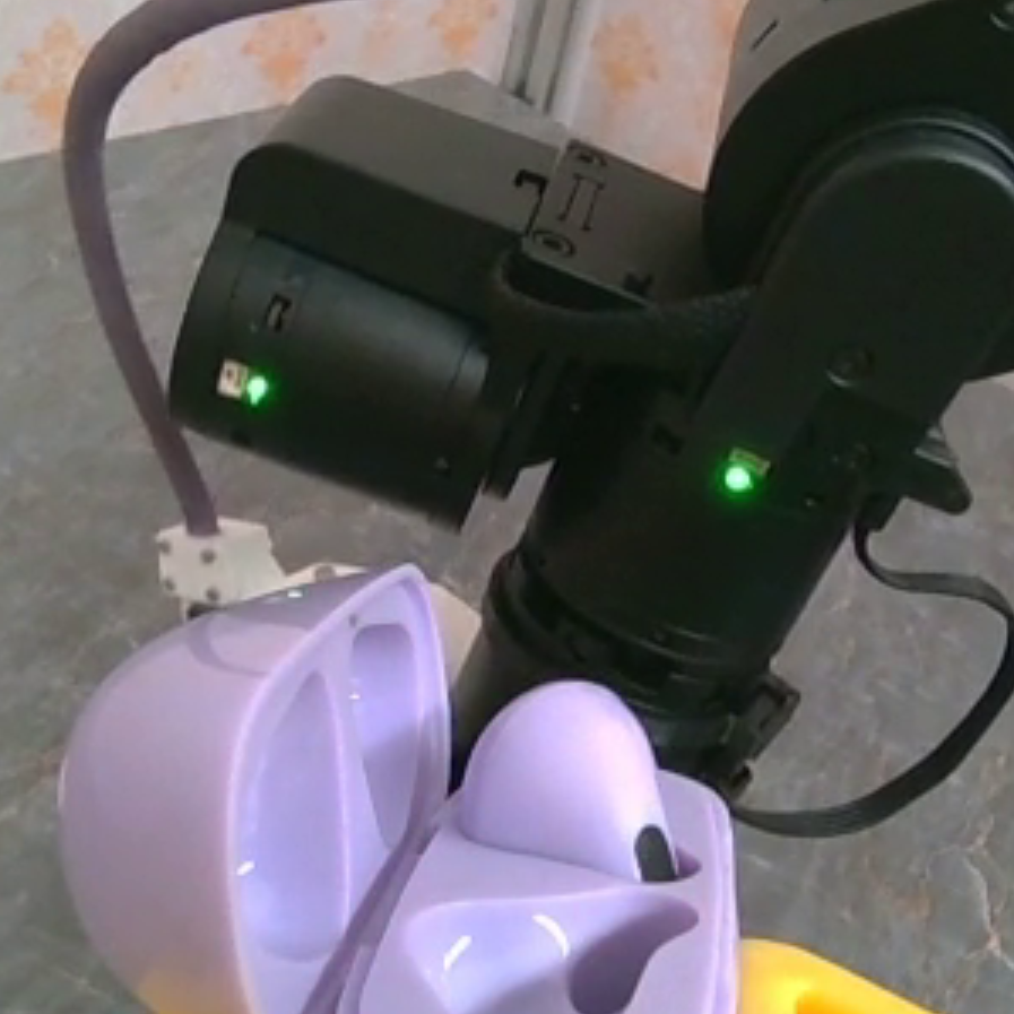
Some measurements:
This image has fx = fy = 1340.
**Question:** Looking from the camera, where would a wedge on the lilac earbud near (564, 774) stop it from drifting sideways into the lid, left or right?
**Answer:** left

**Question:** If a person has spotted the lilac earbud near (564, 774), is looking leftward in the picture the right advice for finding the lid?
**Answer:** yes

